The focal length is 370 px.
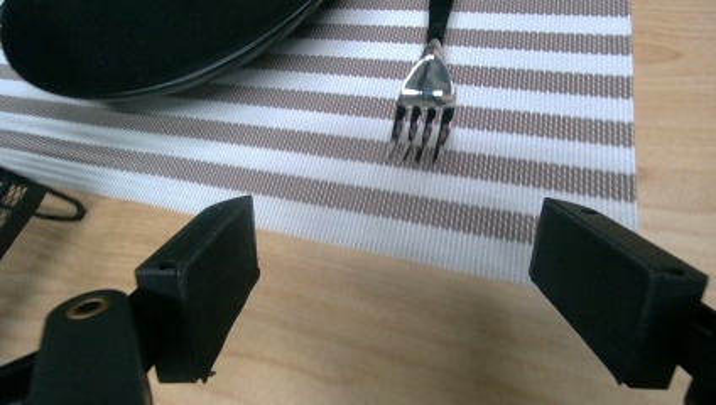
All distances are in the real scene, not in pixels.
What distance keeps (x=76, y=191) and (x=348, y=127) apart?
138mm

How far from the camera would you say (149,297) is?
64mm

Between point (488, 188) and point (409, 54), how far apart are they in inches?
3.05

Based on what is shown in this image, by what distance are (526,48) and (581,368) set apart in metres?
0.131

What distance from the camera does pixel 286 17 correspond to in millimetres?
157

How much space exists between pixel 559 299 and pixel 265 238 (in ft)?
0.348

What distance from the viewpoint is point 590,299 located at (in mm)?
78

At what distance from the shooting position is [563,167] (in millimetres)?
138

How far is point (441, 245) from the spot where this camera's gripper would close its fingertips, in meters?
0.033

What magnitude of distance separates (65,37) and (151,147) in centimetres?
9.5

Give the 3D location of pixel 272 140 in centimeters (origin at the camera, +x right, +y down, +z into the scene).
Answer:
(-3.9, -2.8, 16.9)

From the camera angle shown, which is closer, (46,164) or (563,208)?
(563,208)

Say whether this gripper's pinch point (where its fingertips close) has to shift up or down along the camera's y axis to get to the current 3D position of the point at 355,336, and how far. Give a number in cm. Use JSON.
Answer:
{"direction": "down", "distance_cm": 4.1}

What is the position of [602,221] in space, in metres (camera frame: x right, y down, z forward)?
(0.054, 0.004, 0.080)

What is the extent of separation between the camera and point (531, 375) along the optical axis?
0.373ft

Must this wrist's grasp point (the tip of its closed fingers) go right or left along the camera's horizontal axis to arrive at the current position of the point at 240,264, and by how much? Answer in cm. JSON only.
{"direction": "left", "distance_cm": 3.7}

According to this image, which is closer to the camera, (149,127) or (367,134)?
(367,134)

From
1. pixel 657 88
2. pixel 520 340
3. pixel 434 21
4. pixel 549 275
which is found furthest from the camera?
pixel 434 21

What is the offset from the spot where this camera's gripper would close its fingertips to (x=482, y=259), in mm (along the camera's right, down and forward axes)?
(36, 14, 18)

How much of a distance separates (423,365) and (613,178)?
3.79 inches

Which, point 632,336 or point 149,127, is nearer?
point 632,336

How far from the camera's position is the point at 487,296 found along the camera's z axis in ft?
0.411

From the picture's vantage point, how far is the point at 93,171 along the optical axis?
182 mm

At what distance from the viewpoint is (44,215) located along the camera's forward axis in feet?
0.558

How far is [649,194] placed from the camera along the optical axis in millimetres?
129

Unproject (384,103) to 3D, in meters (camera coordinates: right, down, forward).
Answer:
(0.012, -0.044, 0.166)

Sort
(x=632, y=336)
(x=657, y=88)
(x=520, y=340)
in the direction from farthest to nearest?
1. (x=657, y=88)
2. (x=520, y=340)
3. (x=632, y=336)
